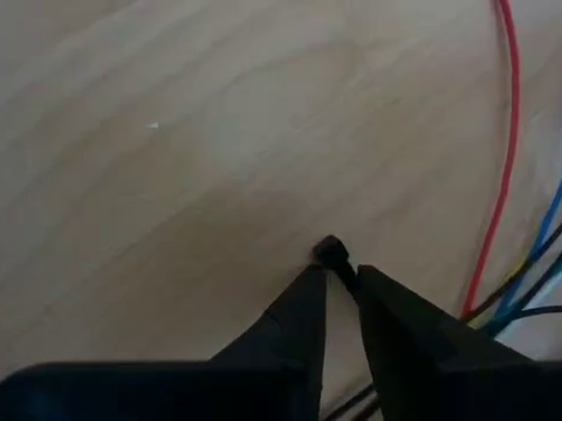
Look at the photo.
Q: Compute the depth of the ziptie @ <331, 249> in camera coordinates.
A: 110 mm
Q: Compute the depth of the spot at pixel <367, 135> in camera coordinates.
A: 112 mm
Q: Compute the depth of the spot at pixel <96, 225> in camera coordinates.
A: 88 mm
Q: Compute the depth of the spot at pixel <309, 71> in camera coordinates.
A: 103 mm
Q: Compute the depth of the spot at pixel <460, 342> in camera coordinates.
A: 60 mm
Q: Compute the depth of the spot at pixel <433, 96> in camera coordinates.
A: 120 mm
